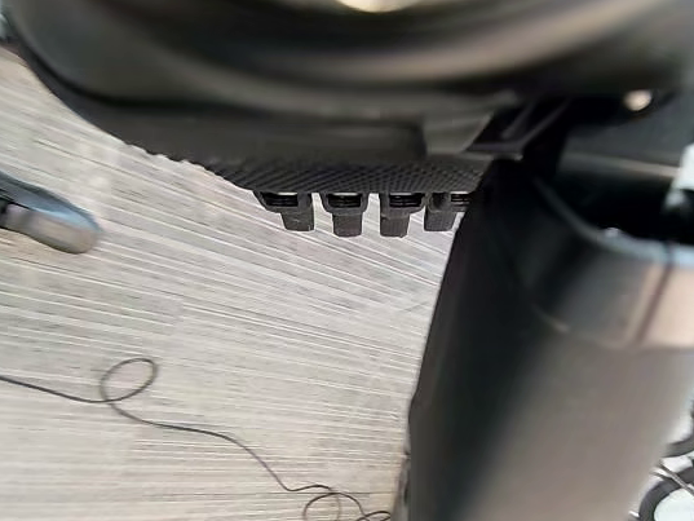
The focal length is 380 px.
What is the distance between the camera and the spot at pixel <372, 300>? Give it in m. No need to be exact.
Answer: 0.86 meters
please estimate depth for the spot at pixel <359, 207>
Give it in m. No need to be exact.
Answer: 0.12 meters
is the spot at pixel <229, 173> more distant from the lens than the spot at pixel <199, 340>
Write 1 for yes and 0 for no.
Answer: 0
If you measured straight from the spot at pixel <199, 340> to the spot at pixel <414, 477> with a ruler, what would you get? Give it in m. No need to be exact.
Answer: 0.74 meters
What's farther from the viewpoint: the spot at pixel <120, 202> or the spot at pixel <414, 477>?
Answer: the spot at pixel <120, 202>
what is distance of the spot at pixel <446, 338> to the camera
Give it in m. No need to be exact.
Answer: 0.06 meters
